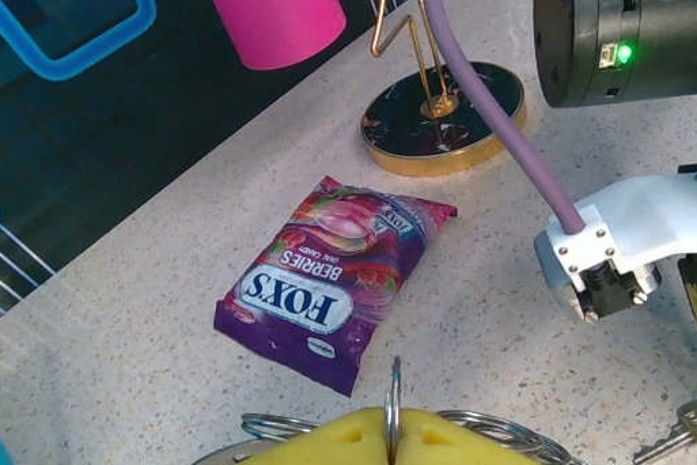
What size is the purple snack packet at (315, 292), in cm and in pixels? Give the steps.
Actual span ≈ 14.8 cm
Edge pixels: (275, 361), (376, 191)
Apparent span = √((376 - 275)² + (361 - 191)²) = 198 px
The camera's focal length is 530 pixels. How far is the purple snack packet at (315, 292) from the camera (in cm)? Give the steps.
Depth = focal length × actual span / apparent span = 530 × 14.8 / 198 = 39.6 cm
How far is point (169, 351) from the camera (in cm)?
41.1
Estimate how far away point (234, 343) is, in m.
0.396
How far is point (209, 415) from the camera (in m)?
0.359
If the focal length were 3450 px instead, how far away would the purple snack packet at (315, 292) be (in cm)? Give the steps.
Depth = focal length × actual span / apparent span = 3450 × 14.8 / 198 = 257.9 cm
